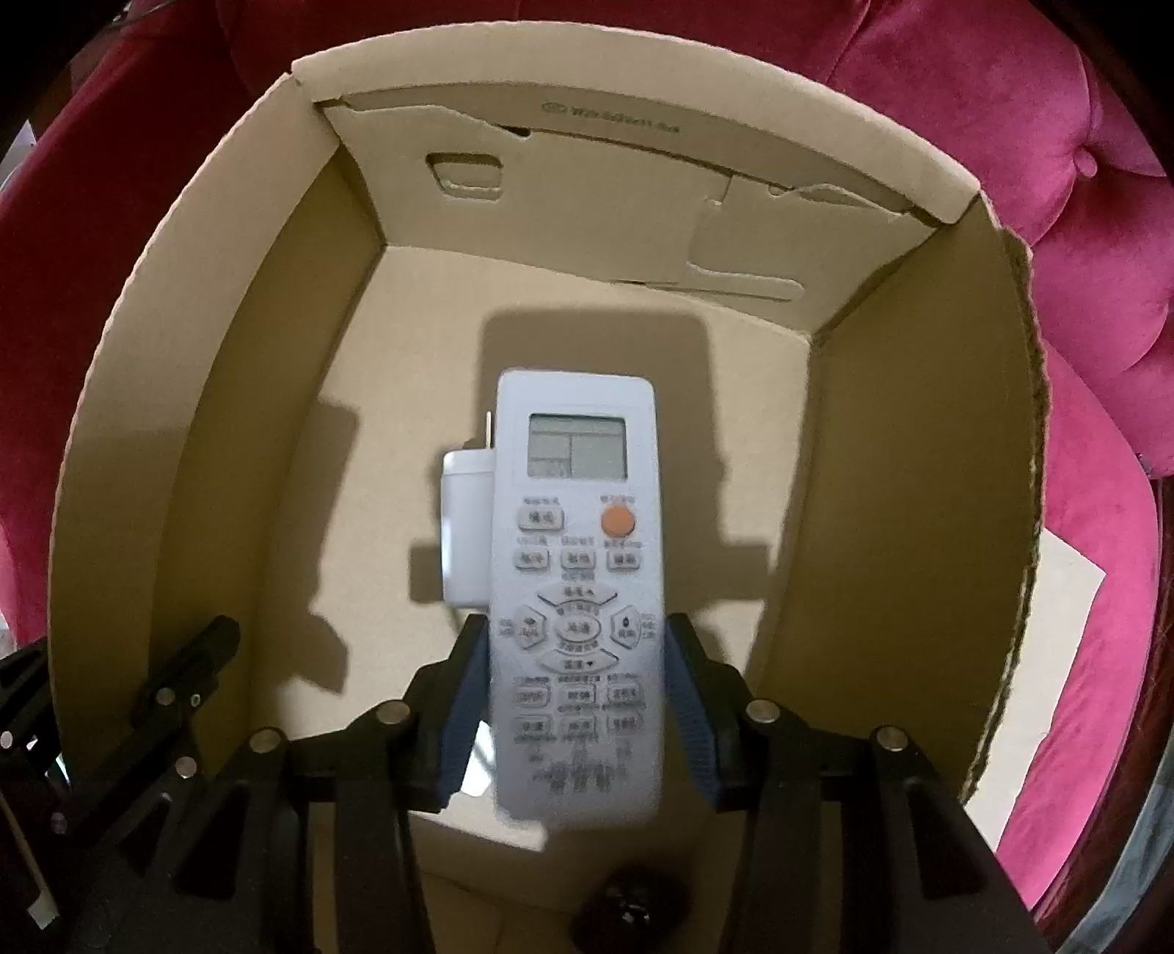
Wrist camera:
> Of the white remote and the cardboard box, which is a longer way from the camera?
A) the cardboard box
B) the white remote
A
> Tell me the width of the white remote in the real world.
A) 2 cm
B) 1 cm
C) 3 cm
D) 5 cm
D
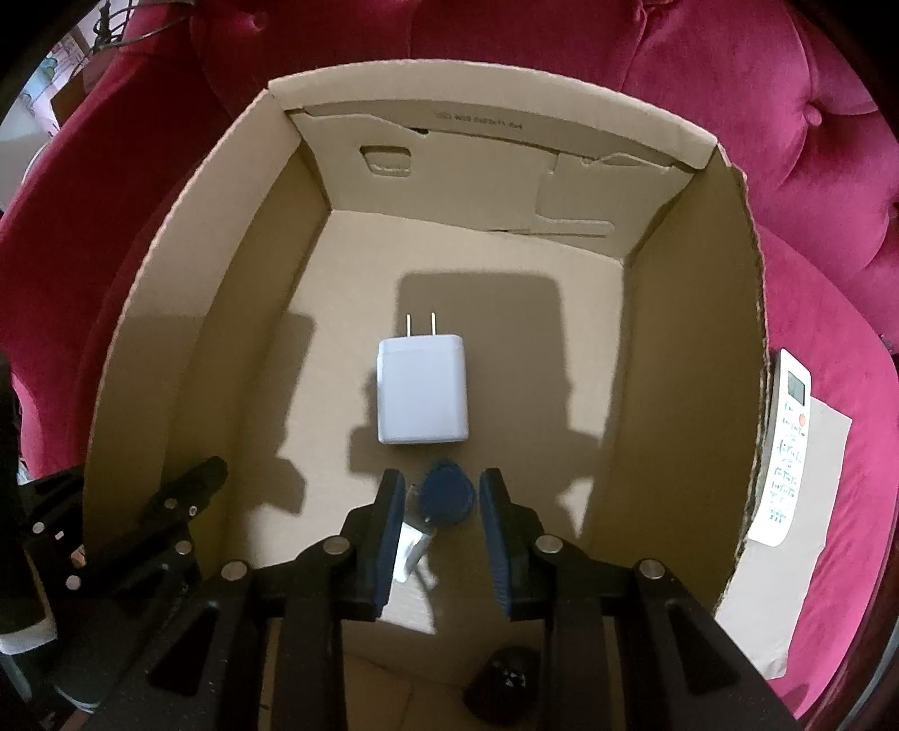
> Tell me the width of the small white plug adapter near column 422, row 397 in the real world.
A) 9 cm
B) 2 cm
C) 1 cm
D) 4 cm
D
